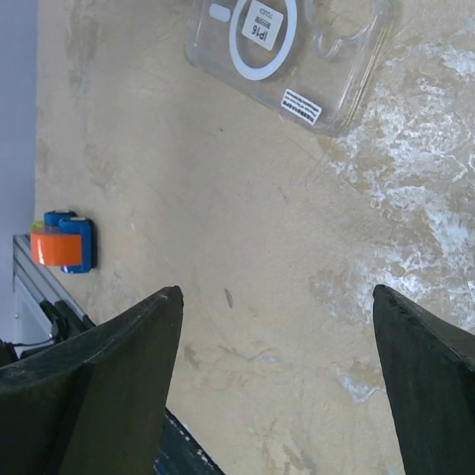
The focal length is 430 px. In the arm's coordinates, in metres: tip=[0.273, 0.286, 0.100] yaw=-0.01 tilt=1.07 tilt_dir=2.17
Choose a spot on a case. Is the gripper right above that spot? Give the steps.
Case: at (287, 48)
Spot straight below the gripper: (402, 296)
Offset right in the image ≈ -0.060 m
Offset up in the image ≈ 0.132 m
Image right, in the arm's axes = (cos(yaw), sin(yaw)) = (cos(-0.01), sin(-0.01)) = (1.000, -0.010)
Image up, in the arm's axes = (-sin(yaw), cos(yaw)) = (0.010, 1.000)
Move = offset right × image right + offset up × image up = -0.060 × (1.000, -0.010) + 0.132 × (0.010, 1.000) = (-0.059, 0.133) m
New position = tip + move = (0.273, 0.286) + (-0.059, 0.133) = (0.214, 0.419) m
Length of the move = √((-0.059)² + 0.133²) = 0.145 m
Lined up (within 0.02 m)? 0.145 ≥ 0.02, so no
